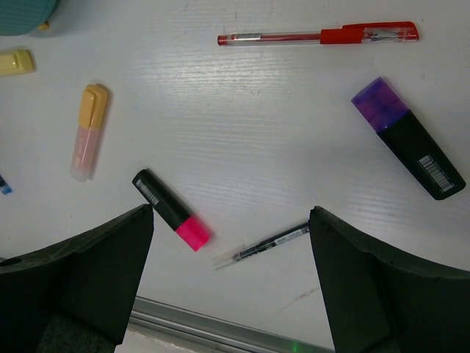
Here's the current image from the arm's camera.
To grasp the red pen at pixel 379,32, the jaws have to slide right.
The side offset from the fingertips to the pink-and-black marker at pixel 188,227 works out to 5.1 centimetres to the left.
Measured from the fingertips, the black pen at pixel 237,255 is 17.8 centimetres away.
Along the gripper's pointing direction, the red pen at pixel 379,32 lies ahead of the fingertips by 12.6 centimetres.
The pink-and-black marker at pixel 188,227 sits 30.7 centimetres from the camera.
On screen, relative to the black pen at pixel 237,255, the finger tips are higher.
